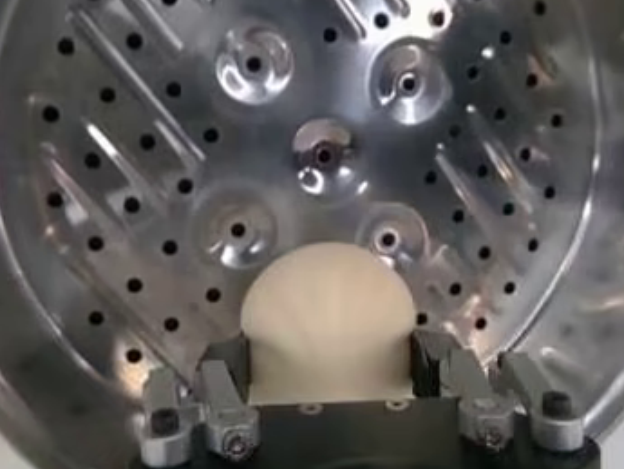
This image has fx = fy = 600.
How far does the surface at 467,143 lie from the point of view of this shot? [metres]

About 0.286 m from the camera.

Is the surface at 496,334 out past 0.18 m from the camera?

Yes

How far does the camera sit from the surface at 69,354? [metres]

Its depth is about 0.266 m.

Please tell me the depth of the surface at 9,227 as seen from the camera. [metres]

Looks like 0.248 m.

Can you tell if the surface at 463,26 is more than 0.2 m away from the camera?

Yes

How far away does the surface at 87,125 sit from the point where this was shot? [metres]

Looks like 0.248 m.

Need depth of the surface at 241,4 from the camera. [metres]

0.249 m from the camera.

